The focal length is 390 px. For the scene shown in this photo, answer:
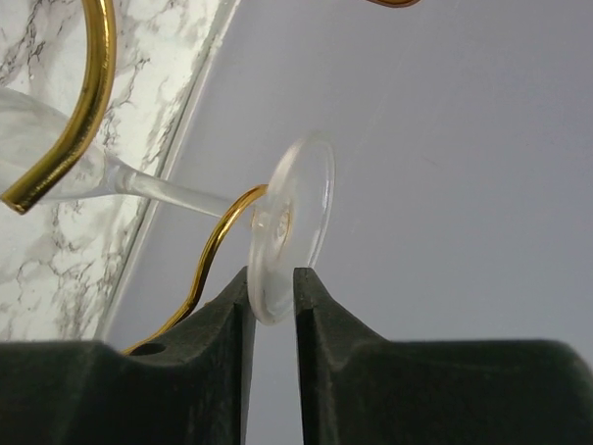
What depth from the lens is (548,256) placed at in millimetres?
417

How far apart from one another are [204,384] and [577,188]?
18.28 inches

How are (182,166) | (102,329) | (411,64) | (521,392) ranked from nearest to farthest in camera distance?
(521,392) < (411,64) < (182,166) < (102,329)

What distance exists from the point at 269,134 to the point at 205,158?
105 millimetres

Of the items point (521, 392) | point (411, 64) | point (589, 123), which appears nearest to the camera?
point (521, 392)

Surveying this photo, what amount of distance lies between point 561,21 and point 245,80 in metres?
0.373

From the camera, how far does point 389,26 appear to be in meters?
0.466

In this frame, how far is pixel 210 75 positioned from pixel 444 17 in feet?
1.021

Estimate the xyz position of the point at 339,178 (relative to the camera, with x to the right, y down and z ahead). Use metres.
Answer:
(0.055, -0.056, 0.494)

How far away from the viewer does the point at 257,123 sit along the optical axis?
53.0 cm

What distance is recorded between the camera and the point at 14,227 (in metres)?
0.392

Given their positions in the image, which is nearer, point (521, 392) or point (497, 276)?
point (521, 392)

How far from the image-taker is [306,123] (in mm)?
507

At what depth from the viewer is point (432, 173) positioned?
0.456 m

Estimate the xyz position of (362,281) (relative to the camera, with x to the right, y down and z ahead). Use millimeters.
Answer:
(83, 75, 491)

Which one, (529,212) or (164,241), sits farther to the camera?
(164,241)

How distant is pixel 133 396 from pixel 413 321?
0.467 meters

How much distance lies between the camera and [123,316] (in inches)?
24.69

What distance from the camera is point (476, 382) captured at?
0.032 metres

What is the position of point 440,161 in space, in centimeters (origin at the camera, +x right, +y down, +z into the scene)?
(16.9, -7.2, 45.3)

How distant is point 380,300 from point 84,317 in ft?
1.389

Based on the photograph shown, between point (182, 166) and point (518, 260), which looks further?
point (182, 166)

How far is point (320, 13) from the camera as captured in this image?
0.494 meters
